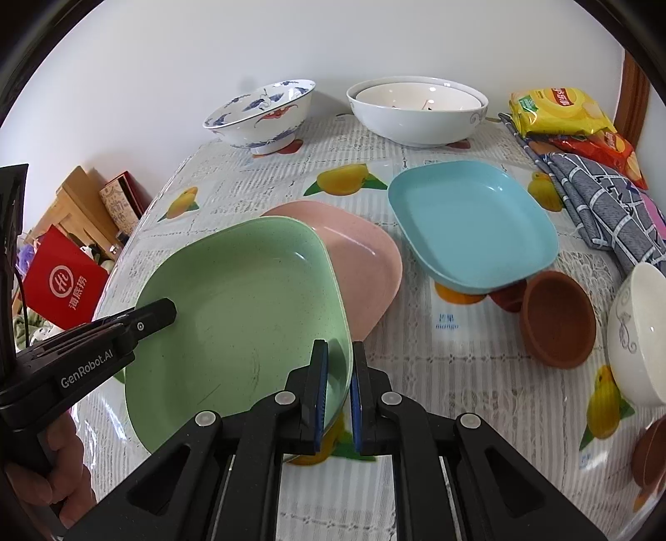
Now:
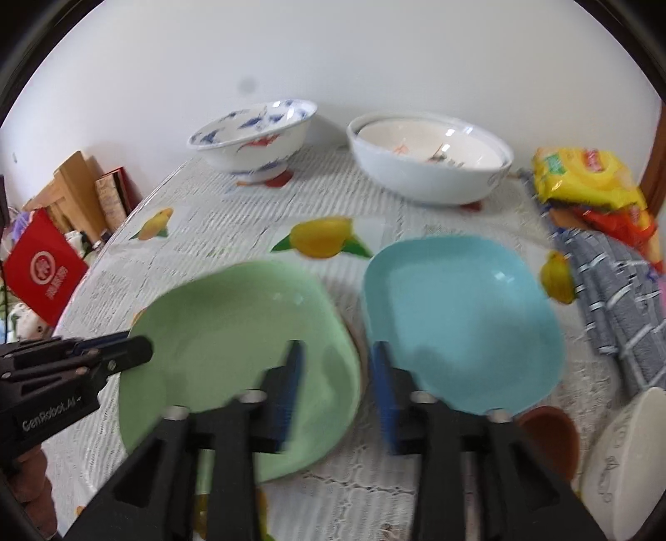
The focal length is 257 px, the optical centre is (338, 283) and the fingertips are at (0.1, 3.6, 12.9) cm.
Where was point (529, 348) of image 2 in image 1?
[528, 235]
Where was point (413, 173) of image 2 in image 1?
[408, 121]
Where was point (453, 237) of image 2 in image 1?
[448, 162]
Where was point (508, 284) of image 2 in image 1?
[500, 193]
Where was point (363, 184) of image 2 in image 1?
[366, 139]
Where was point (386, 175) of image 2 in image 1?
[386, 126]
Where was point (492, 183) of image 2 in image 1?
[474, 121]
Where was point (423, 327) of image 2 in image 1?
[441, 233]
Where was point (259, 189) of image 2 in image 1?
[276, 156]
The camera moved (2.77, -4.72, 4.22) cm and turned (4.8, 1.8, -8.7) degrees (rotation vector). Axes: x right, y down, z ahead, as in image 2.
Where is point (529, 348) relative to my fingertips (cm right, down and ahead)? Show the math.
In image 1: (528, 235)
Lens distortion: too large to triangulate
Depth ≈ 14.5 cm
Right of the camera ≈ 14.0 cm
Down from the camera ≈ 4.8 cm
From the fingertips = (right, down, depth) - fingertips = (14.0, 4.8, 14.5) - (0.1, 3.6, 12.9) = (13.9, 1.2, 1.6) cm
Between the fingers? no
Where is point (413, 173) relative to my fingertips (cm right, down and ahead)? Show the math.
In image 1: (408, 121)
Lens distortion: too large to triangulate
Depth ≈ 21.0 cm
Right of the camera ≈ 6.8 cm
Down from the camera ≈ -10.0 cm
From the fingertips = (right, down, depth) - fingertips = (6.8, -10.0, 21.0) - (0.1, 3.6, 12.9) = (6.7, -13.6, 8.1) cm
Between the fingers? no
